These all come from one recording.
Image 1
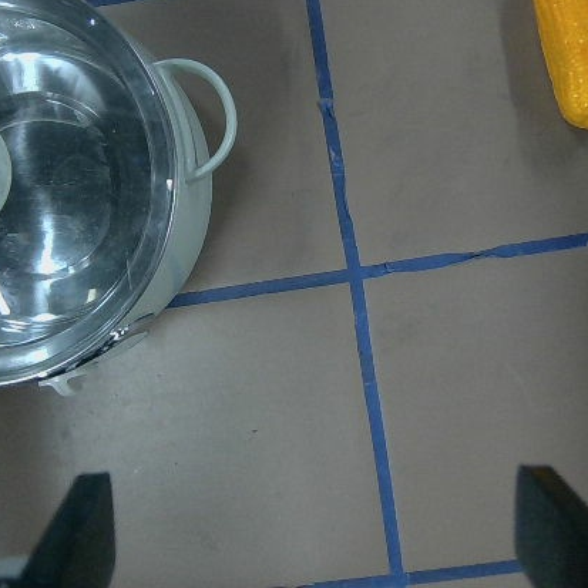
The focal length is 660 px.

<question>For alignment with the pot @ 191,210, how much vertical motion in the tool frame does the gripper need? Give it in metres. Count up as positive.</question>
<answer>0.06</answer>
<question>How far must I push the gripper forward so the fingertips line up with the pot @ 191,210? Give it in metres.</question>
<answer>0.27</answer>
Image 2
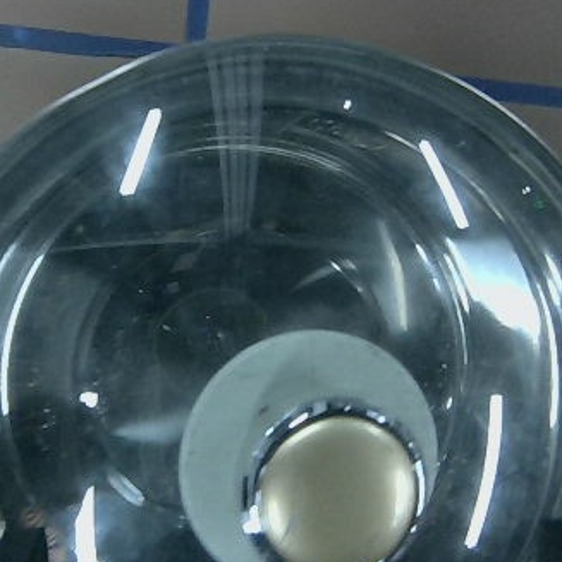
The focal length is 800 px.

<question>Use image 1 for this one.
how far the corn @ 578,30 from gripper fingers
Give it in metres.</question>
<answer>0.41</answer>
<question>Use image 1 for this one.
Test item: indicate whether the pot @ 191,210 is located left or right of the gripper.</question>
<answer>left</answer>
